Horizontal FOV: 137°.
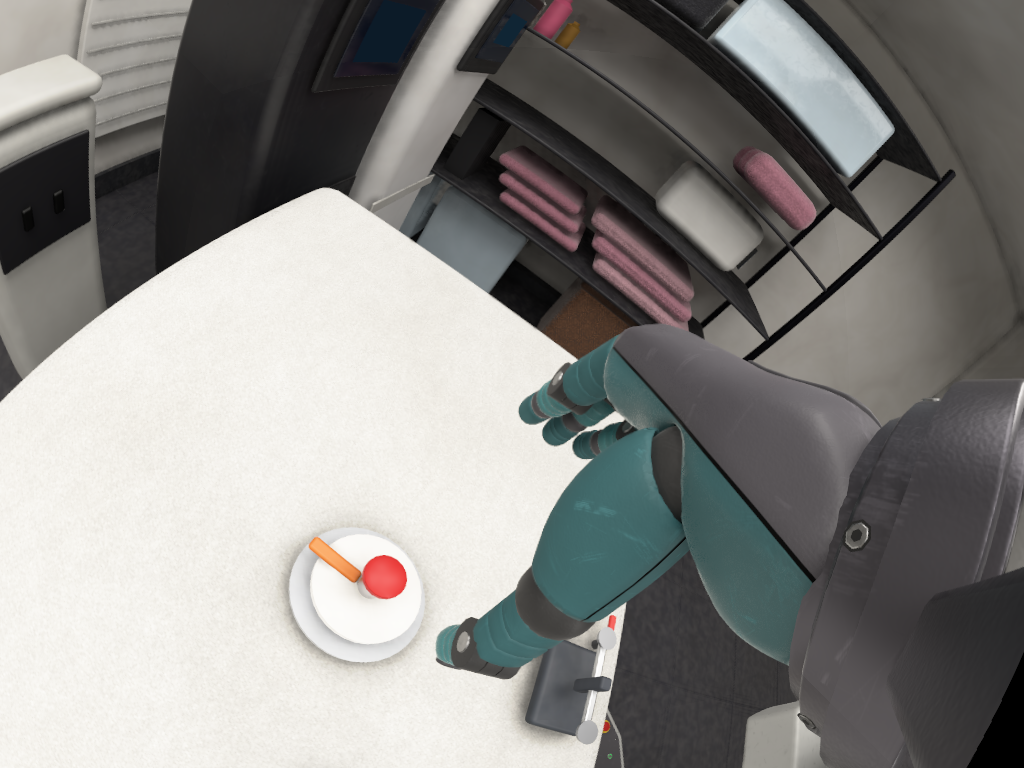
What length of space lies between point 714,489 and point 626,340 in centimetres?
6.6

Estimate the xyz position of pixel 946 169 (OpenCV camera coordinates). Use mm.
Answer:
(2557, -1262, 1344)

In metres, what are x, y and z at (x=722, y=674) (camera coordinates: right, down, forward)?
(1.112, 1.534, 1.709)

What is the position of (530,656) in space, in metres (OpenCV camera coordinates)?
(0.005, 0.075, 0.101)

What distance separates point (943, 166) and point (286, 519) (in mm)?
3268

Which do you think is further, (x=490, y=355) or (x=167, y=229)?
(x=167, y=229)

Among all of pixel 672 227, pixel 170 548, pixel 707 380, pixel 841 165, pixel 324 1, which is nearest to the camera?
pixel 707 380

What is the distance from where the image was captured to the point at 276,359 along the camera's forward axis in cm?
55.2

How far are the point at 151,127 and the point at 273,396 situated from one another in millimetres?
2175

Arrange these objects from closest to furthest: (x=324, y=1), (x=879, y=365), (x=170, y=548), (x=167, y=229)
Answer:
(x=170, y=548), (x=324, y=1), (x=167, y=229), (x=879, y=365)

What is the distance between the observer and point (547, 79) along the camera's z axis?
1.893 meters

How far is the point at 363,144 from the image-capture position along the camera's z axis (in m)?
1.117

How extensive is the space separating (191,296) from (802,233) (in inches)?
102.74

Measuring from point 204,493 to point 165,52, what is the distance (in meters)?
2.107

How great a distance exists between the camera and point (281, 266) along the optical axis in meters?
0.649

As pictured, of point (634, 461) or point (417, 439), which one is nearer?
point (634, 461)

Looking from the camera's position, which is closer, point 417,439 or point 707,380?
point 707,380

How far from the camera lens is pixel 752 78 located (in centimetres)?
120.0

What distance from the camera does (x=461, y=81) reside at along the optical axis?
1185mm

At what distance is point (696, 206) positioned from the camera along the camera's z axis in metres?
1.678

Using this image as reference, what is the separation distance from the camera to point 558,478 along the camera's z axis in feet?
2.377

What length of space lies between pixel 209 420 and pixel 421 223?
6.778ft

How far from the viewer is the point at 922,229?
1627 mm
